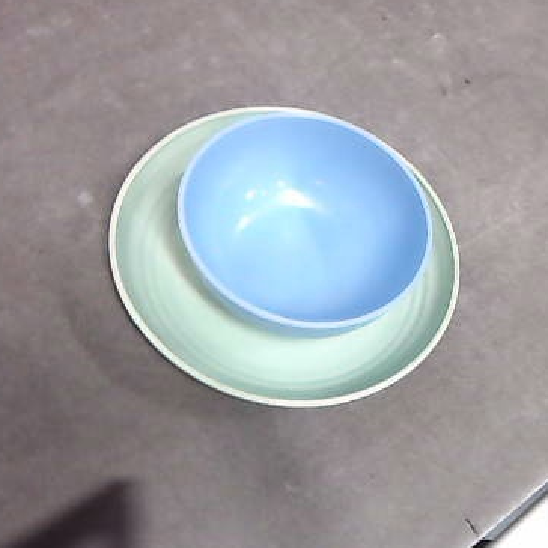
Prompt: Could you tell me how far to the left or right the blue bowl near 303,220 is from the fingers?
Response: 3.1 cm to the left

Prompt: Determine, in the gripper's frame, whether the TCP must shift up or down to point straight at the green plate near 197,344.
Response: down

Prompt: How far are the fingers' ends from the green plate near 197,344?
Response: about 26.5 cm

